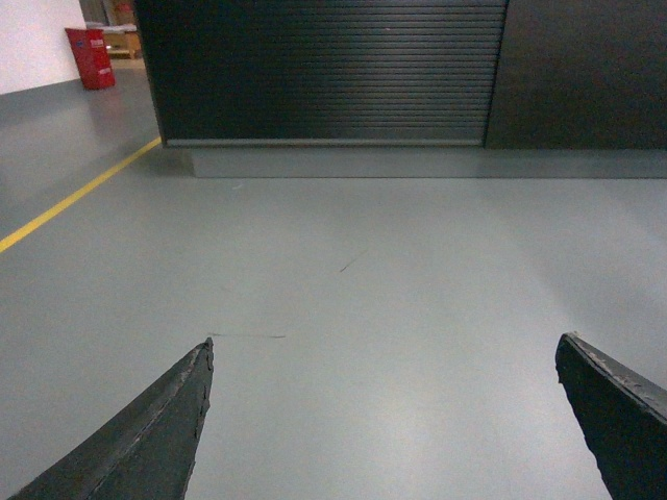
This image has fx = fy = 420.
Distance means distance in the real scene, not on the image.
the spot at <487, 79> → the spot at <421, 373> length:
1.18 meters
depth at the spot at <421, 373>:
0.85 meters
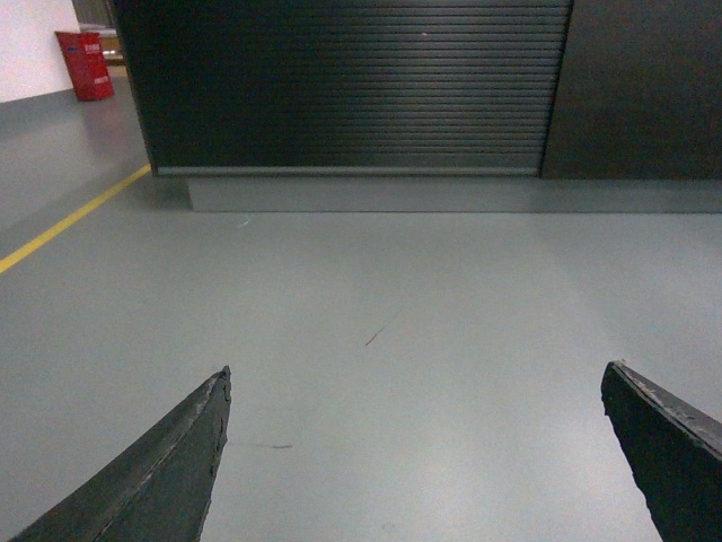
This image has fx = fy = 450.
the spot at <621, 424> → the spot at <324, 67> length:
1.51 meters
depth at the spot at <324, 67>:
1.42 meters
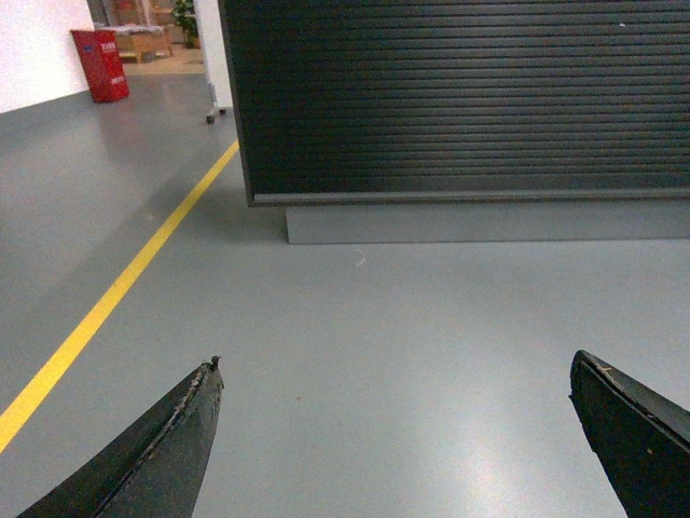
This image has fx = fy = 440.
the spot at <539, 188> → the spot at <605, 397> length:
1.20 meters
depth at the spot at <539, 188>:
1.18 meters
